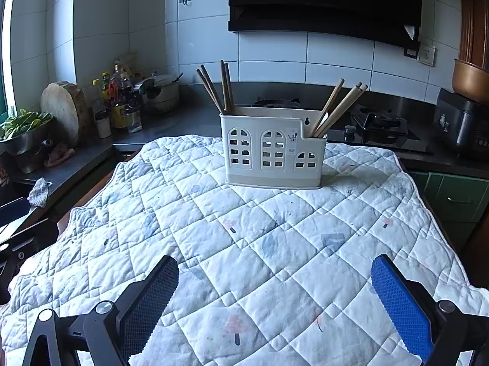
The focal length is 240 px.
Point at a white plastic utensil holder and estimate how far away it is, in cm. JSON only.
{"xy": [268, 149], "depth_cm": 42.9}
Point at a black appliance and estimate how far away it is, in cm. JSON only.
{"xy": [468, 128], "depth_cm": 65.8}
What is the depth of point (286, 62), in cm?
103.9
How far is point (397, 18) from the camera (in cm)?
76.7
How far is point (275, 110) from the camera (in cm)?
44.8
